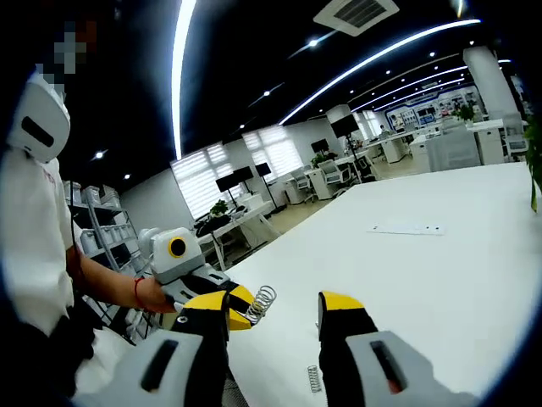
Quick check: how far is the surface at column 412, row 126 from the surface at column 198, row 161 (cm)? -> 761.3 centimeters.
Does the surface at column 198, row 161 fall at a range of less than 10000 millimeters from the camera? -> Yep.
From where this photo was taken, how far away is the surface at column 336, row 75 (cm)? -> 302.4 centimeters.
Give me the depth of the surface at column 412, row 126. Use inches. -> 186.2 inches.
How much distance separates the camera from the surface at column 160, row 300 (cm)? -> 20.0 centimeters.
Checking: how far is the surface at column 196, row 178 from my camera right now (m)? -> 4.450 meters.
